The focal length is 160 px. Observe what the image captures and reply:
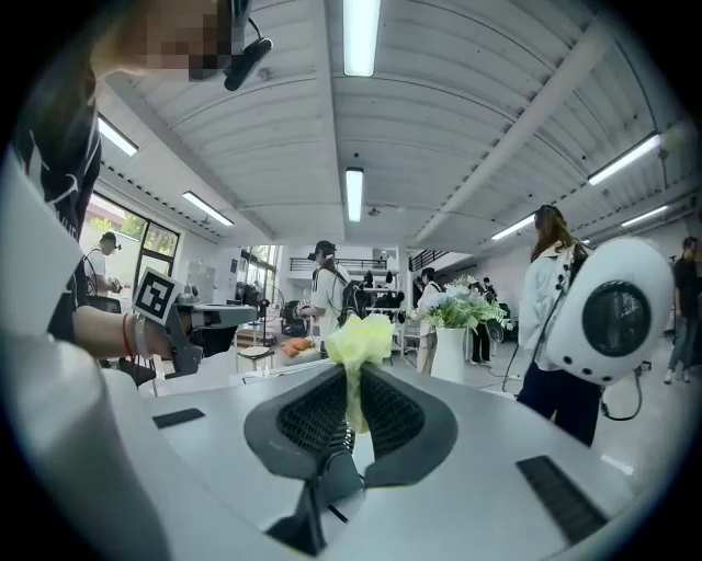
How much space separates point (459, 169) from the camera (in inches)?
73.63

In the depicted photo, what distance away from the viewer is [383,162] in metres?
1.978

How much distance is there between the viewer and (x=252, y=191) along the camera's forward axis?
2475mm

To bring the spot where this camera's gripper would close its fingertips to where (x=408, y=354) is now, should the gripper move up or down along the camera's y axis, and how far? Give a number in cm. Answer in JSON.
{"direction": "down", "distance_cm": 155.8}

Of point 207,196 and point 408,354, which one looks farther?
point 408,354

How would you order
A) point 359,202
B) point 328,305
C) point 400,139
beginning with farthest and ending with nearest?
point 359,202 > point 400,139 > point 328,305

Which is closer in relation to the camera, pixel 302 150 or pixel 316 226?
pixel 302 150

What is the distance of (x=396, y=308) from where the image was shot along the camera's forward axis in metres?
3.618

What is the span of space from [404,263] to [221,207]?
448.3 centimetres

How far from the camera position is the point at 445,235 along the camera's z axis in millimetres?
3911

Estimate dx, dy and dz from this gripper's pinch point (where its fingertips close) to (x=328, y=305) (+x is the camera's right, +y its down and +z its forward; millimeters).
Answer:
(-193, 114, 1184)

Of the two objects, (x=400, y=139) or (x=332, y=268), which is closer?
(x=332, y=268)

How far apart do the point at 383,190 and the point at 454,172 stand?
116.2 centimetres

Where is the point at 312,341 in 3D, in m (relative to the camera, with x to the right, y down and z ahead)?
(-0.835, 1.146, 3.162)

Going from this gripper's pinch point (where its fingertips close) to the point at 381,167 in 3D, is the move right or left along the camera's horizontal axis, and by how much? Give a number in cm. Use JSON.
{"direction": "right", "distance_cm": 39.4}

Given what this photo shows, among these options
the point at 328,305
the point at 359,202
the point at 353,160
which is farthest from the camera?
the point at 359,202

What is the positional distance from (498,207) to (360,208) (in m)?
2.745

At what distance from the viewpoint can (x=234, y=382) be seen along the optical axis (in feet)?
1.571

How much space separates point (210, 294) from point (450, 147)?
6.124 metres

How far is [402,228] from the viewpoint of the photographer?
3.899 metres

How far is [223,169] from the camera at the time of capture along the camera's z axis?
1.859 meters

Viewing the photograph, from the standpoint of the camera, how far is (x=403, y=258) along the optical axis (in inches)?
167.18

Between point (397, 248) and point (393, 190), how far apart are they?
1940 mm

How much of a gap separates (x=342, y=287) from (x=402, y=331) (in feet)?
8.889

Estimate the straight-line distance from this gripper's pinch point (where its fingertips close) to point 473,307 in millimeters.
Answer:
346

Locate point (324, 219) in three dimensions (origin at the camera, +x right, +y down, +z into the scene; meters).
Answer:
(-0.672, -1.455, 3.572)

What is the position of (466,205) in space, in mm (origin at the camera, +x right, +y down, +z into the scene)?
(2150, -1502, 2637)
